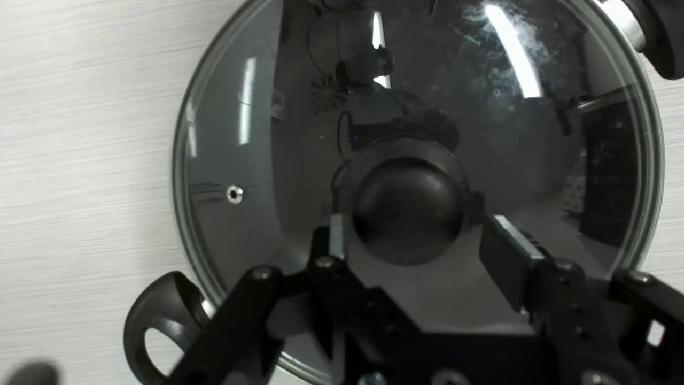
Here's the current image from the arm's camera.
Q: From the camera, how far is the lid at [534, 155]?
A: 0.209 m.
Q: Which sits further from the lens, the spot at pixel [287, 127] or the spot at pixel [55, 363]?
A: The spot at pixel [55, 363].
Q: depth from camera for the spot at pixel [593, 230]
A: 0.213 m.
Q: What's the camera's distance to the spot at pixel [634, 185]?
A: 0.207 m.
